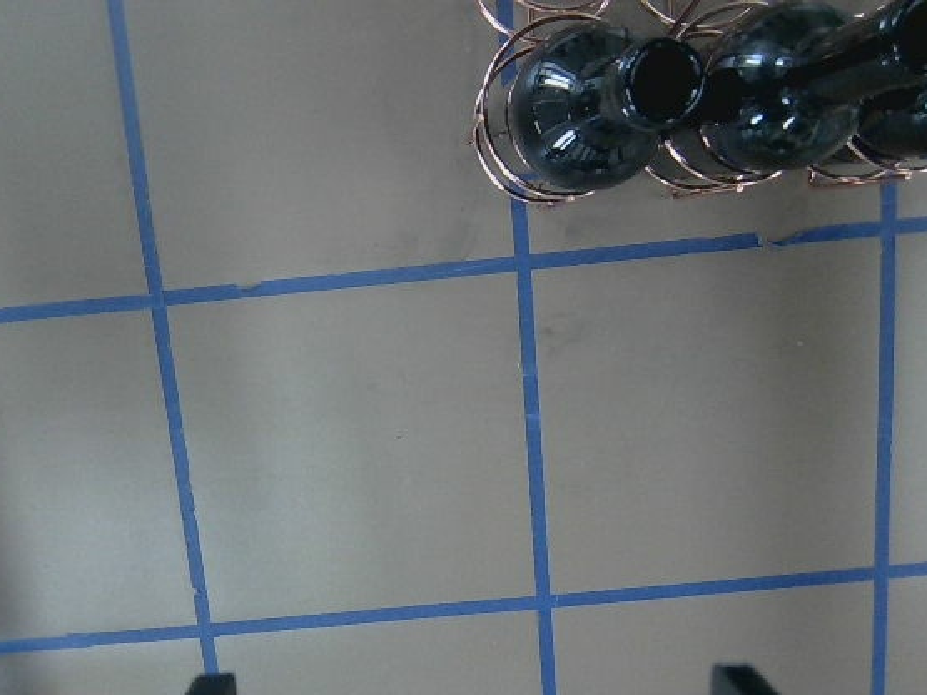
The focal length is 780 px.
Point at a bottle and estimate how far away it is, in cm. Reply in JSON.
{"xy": [595, 96], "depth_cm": 30.6}
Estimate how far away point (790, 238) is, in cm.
50.5
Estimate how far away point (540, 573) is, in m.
0.551
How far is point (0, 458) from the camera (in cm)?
54.2
